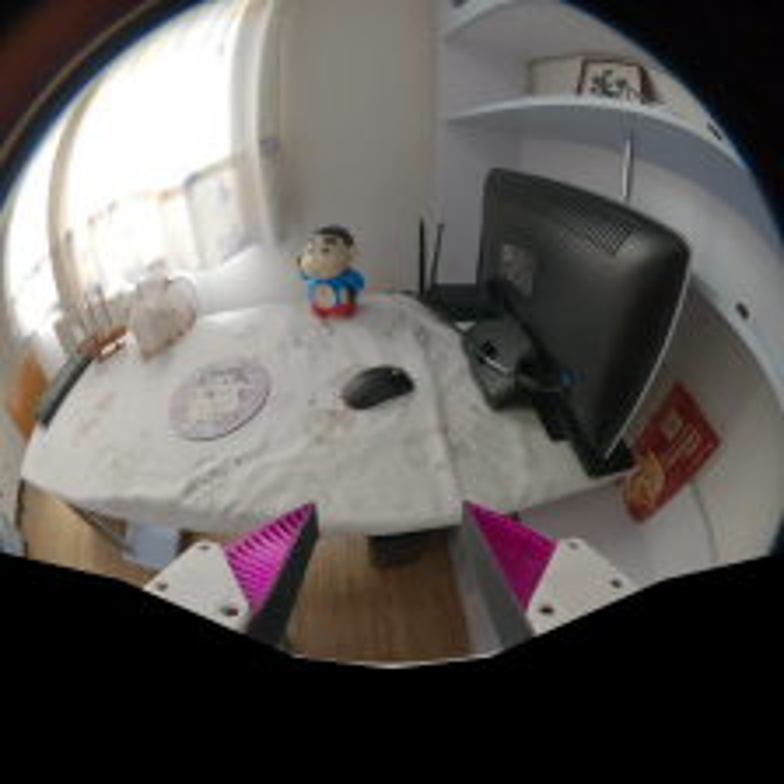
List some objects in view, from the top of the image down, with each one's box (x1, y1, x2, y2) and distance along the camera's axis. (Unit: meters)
1. black computer monitor: [469, 168, 690, 476], 0.292 m
2. cartoon boy figurine: [298, 224, 364, 318], 0.601 m
3. round mouse pad: [168, 357, 270, 441], 0.531 m
4. black computer mouse: [343, 368, 413, 410], 0.518 m

